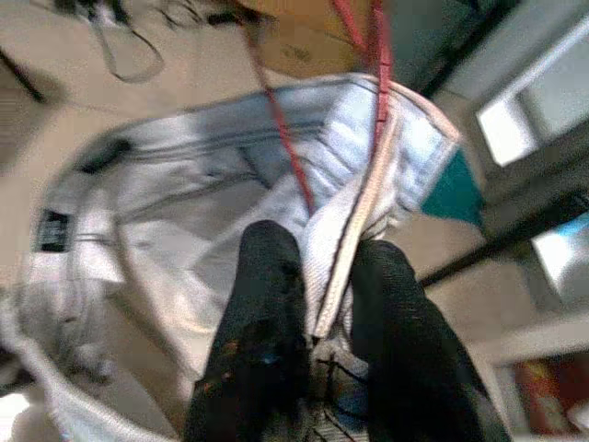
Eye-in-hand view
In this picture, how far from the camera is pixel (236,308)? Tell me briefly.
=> Seen from the camera, pixel (236,308) lies at a depth of 6.7cm.
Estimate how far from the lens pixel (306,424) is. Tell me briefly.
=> In camera coordinates, pixel (306,424) has a depth of 6.5cm.
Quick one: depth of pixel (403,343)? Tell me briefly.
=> Pixel (403,343) appears at a camera distance of 6.3cm.
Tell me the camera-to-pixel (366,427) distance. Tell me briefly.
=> Pixel (366,427) sits 6.7cm from the camera.
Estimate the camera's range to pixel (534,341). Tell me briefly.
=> The estimated depth of pixel (534,341) from the camera is 89.8cm.
